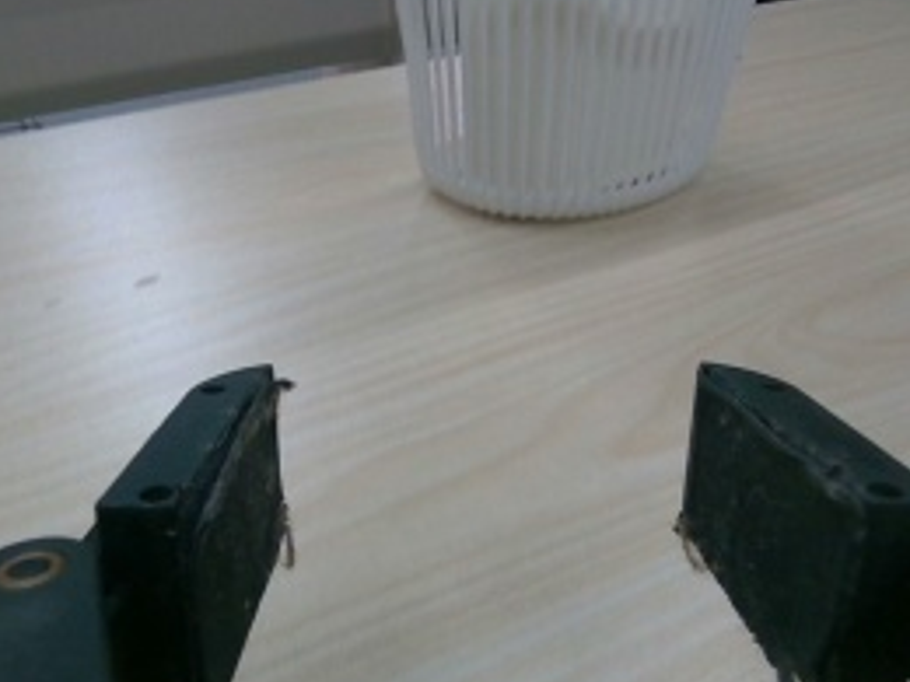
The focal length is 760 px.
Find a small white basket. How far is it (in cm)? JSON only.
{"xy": [572, 40], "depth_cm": 25.0}
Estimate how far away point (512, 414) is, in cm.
20.9
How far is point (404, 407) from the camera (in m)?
0.21
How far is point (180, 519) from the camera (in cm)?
6.9
